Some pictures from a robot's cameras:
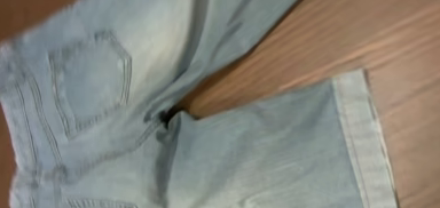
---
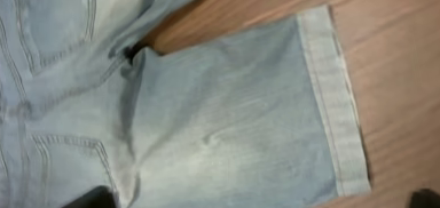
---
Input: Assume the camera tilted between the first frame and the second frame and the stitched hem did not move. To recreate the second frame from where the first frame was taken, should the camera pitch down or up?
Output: down
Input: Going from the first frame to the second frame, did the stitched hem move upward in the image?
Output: yes
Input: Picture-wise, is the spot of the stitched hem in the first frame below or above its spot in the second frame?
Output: below
